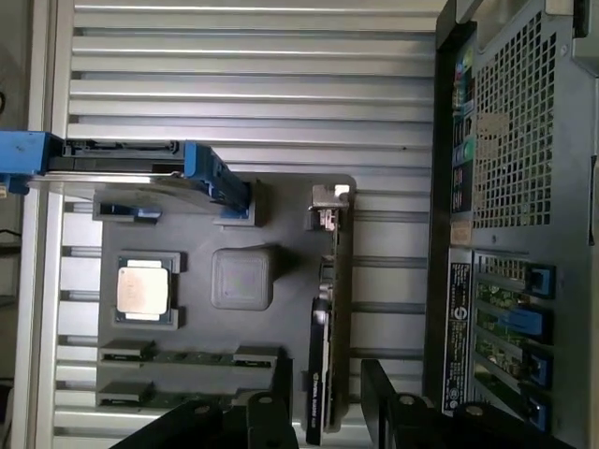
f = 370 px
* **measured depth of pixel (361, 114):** 319 millimeters.
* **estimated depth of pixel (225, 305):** 174 millimeters.
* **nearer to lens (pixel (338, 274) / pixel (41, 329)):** Pixel (338, 274).
